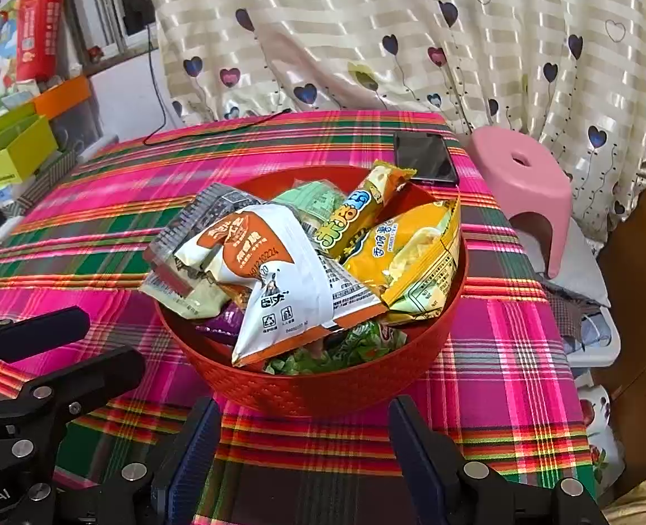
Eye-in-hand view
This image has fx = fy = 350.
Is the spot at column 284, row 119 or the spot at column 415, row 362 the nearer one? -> spot at column 415, row 362
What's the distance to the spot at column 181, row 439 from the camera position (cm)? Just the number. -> 8.1
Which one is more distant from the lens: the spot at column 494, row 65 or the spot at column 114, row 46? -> spot at column 114, row 46
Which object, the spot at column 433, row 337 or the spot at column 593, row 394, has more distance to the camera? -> spot at column 593, row 394
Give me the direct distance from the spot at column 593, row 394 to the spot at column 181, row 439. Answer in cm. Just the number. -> 107.3
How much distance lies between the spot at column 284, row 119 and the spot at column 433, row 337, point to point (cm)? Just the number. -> 55.2
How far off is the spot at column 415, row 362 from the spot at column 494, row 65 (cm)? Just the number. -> 70.6
